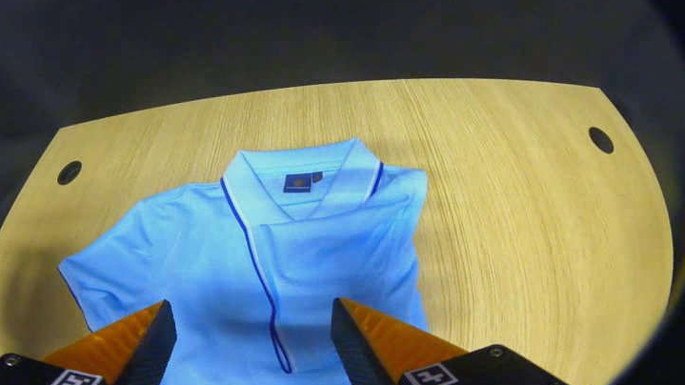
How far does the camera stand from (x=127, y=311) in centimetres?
23.9

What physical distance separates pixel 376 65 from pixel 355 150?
0.186m

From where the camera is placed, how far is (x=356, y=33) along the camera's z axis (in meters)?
0.378

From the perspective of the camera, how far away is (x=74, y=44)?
270 millimetres

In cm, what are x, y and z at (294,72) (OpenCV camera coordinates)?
(-6.4, -21.0, 43.7)

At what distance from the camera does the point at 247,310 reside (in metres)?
0.245

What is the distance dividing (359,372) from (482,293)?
0.658ft

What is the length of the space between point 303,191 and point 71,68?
44.6cm

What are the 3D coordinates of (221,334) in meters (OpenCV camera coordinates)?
(-0.097, 0.147, 0.230)

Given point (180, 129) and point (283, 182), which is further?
point (180, 129)

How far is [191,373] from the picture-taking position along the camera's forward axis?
7.92 inches

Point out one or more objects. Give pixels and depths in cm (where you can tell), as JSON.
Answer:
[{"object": "light blue polo shirt", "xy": [244, 256], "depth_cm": 27.7}, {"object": "wooden table", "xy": [520, 209]}]

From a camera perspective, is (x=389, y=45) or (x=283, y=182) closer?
(x=283, y=182)

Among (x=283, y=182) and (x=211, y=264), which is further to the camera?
(x=283, y=182)

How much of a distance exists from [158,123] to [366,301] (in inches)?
17.46

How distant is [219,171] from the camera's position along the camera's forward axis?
0.363 m

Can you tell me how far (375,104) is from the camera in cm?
43.2

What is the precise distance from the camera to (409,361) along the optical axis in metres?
0.093
